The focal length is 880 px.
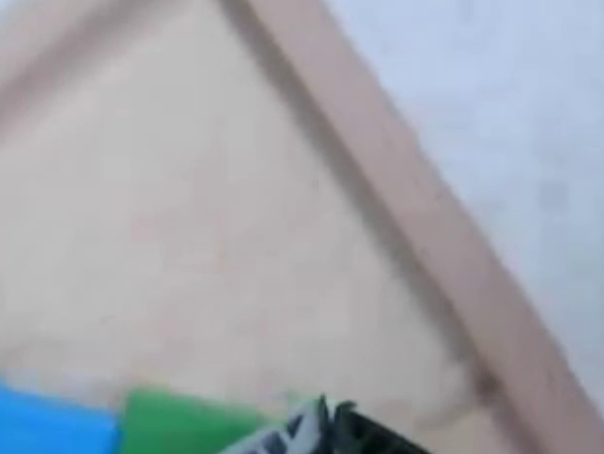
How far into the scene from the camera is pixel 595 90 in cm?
13.5

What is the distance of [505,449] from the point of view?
0.13m

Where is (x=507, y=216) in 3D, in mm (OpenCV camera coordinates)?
(32, -2, 135)

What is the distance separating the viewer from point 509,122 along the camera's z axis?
0.14 m

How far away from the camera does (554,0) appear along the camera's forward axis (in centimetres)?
13.6

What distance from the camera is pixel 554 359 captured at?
12.9 centimetres

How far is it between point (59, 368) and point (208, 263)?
0.096 feet

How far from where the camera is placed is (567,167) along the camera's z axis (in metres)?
0.14

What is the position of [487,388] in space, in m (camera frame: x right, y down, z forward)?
(0.029, 0.025, 0.133)

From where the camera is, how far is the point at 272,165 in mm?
140

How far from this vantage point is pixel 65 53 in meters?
0.14

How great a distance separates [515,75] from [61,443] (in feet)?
0.29

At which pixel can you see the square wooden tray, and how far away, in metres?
(343, 116), 0.138 metres

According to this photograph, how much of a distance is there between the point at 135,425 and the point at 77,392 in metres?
0.01

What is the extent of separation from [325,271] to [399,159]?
0.02 metres
